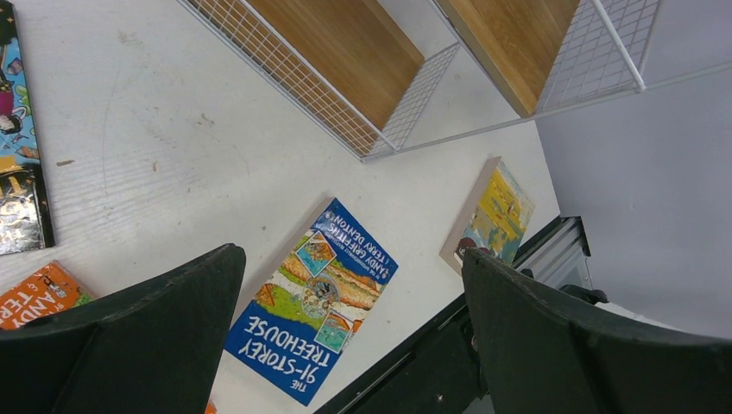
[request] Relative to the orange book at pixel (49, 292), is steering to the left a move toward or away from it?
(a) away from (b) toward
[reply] b
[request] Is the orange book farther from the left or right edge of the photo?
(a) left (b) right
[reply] b
